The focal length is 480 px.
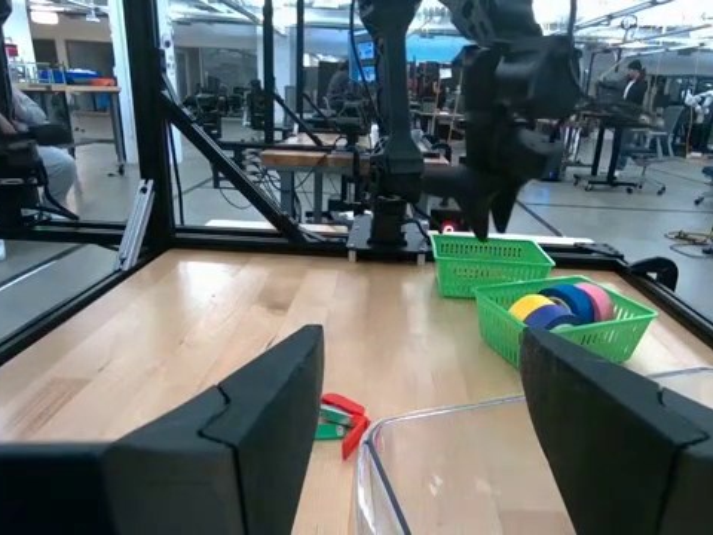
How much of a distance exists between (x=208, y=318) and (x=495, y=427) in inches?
13.13

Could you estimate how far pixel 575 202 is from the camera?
426.6cm

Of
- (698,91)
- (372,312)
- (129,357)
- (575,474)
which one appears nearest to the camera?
(575,474)

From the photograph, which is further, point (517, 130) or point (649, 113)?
point (649, 113)

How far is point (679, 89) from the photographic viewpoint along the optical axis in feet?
14.046

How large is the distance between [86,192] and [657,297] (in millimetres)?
3767

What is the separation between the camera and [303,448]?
8.9cm

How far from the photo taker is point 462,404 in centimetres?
40.7

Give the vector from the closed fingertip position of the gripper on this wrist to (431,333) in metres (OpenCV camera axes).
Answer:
(0.067, 0.054, 0.419)

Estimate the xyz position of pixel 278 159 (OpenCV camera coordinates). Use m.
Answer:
(-0.290, -0.404, 1.827)

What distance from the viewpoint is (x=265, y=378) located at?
0.077m

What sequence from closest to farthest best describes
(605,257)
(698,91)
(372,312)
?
1. (372,312)
2. (605,257)
3. (698,91)

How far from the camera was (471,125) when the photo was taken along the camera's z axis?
529 mm

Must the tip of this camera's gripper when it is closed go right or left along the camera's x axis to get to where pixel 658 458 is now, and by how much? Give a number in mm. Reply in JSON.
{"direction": "right", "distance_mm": 23}

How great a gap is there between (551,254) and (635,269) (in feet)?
0.400

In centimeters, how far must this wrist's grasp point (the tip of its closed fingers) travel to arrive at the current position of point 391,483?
24.9

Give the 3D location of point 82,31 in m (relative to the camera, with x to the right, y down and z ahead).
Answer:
(-2.370, -2.041, 4.269)

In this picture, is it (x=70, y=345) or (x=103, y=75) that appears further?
(x=103, y=75)

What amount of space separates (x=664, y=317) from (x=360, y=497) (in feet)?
1.580

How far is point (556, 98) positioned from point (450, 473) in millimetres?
345

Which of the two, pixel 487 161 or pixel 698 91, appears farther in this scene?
pixel 698 91

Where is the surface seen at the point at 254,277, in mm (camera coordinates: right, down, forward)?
(-140, 14, 675)

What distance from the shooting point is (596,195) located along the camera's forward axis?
15.013 ft

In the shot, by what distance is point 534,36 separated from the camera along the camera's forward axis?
1.538 feet

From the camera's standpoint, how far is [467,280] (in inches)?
24.34

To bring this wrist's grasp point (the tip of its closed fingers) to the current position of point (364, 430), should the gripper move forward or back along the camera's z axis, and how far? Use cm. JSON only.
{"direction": "forward", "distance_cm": 26.1}

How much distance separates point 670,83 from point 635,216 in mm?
1468
